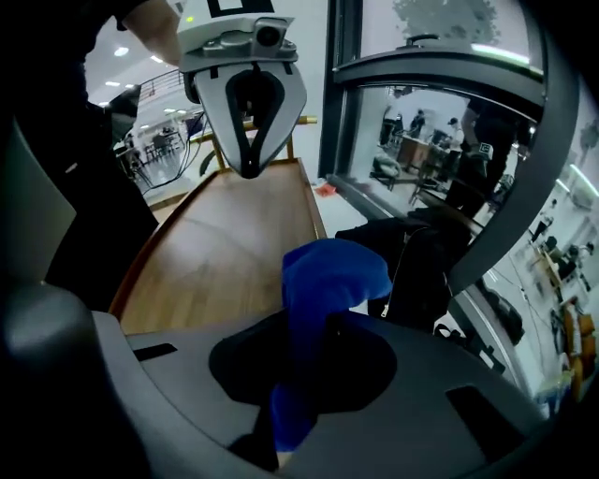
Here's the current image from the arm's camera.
Distance of pixel <198, 308> from the lens?
[A] 55 mm [B] 117 mm
B

Between pixel <262, 190> and pixel <391, 120>, which is further from where the shot was taken?
[A] pixel <262, 190> [B] pixel <391, 120>
B

Out of pixel <318, 288> and pixel <199, 138>, which one is the farther away?
[A] pixel <199, 138> [B] pixel <318, 288>
A

In the actual world, pixel <262, 190> is how far from pixel <299, 253>?
[A] 154 mm [B] 223 mm [C] 325 mm [D] 106 mm
B

